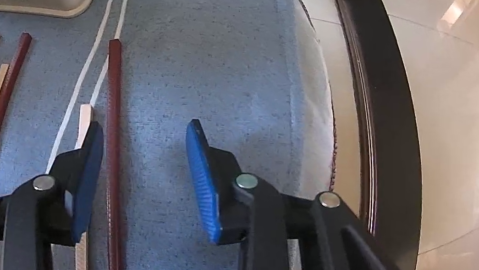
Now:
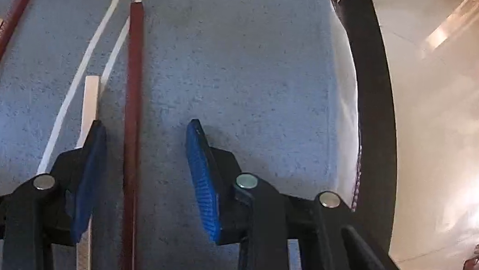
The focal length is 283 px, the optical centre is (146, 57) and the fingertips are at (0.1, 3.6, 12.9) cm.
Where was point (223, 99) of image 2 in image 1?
[190, 114]
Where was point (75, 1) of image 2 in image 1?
[66, 42]
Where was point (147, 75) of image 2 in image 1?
[125, 100]
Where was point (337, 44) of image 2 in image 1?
[304, 50]
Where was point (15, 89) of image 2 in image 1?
[23, 120]
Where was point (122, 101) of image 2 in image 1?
[105, 123]
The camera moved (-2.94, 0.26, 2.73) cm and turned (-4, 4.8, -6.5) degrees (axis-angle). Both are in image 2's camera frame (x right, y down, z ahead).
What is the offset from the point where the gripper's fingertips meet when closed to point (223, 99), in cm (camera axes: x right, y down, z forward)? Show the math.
In image 1: (190, 114)
Lens distortion: small
Without the rotation = (190, 114) rotated by (4, -4.8, 6.5) degrees = (160, 97)
Parallax in x = 160 - 223 = -63 px
Pixels from centre = 160 - 146 = 14 px
Depth = (focal length * move right - pixels from centre * move ahead) / parallax = (283 * (-2.94) - 14 * 2.73) / (-63) = (-832.02 - 38.22) / (-63) = -870.24 / (-63) = 13.8 cm
Right of the camera ~ 3.9 cm
Down from the camera ~ 2.1 cm
From the fingertips = (right, down, depth) - fingertips = (3.9, 2.1, 13.8) - (0.1, 3.6, 12.9) = (3.8, -1.5, 0.9) cm
If I closed now, would that point be between the fingertips? maybe
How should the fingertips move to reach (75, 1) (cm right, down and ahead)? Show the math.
In image 1: (66, 42)
Lens distortion: small
Without the rotation = (66, 42) rotated by (4, -4.8, 6.5) degrees = (43, 11)
Parallax in x = 43 - 75 = -32 px
Pixels from centre = 43 - 146 = -103 px
Depth = (focal length * move right - pixels from centre * move ahead) / parallax = (283 * (-2.94) - (-103) * 2.73) / (-32) = (-832.02 - (-281.19)) / (-32) = -550.83 / (-32) = 17.2 cm
Right of the camera ~ -4.5 cm
Down from the camera ~ -3.5 cm
From the fingertips = (right, down, depth) - fingertips = (-4.5, -3.5, 17.2) - (0.1, 3.6, 12.9) = (-4.6, -7.1, 4.3) cm
If I closed now, would that point be between the fingertips? no
